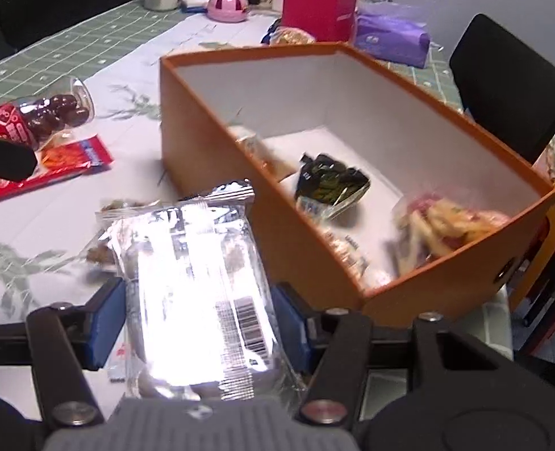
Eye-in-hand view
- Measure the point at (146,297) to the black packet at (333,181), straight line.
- 11.4 inches
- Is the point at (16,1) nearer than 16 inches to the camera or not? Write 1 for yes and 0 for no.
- 0
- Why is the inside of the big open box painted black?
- The inside of the big open box isn't black; it's a pale, whitish colour.
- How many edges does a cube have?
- A cube has 12 edges.
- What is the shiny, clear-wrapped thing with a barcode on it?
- It's a packet in clear plastic wrapping, held between your gripper's fingers.
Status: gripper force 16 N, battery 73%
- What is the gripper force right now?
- 16 N
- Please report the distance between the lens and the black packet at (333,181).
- 15.7 inches
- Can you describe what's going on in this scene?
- You are holding a shiny plastic-wrapped packet in front of a large open box with orange-brown sides. The box sits on a table with a light, leafy-patterned cloth and has a few wrapped items inside. Around it are other things, including a red packet and a clear container lying on its side.
